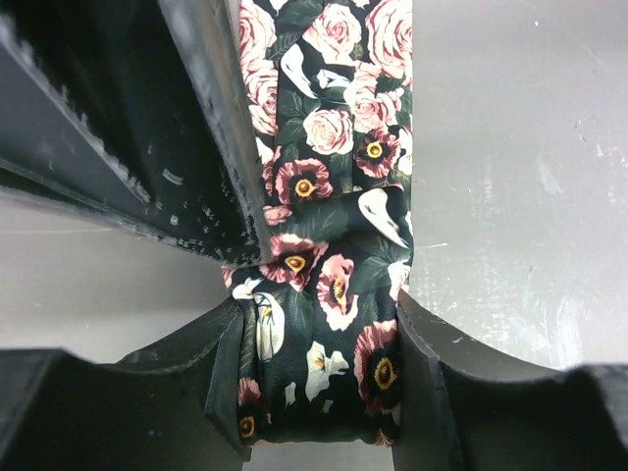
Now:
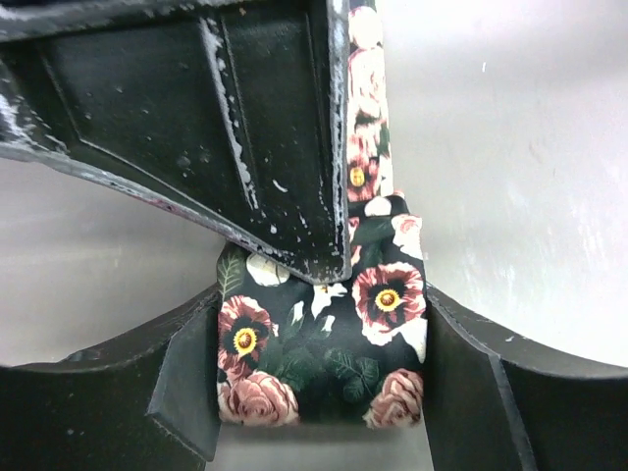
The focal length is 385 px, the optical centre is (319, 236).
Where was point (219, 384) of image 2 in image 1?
moved
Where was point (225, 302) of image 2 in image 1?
moved
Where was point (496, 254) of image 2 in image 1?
[520, 242]
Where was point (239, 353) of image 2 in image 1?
moved
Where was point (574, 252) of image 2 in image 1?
[604, 245]
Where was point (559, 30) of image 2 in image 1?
out of view
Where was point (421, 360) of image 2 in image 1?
moved
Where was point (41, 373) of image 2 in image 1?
on the gripper
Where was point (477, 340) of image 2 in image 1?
on the gripper
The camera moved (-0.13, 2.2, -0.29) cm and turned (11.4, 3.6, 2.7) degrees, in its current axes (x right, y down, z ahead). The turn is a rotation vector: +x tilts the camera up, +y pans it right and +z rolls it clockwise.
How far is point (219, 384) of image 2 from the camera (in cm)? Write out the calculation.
In image 1: it moved, so can't triangulate
Depth ≈ 10.5 cm
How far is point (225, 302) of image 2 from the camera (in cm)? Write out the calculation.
In image 1: it moved, so can't triangulate
Depth ≈ 11.1 cm
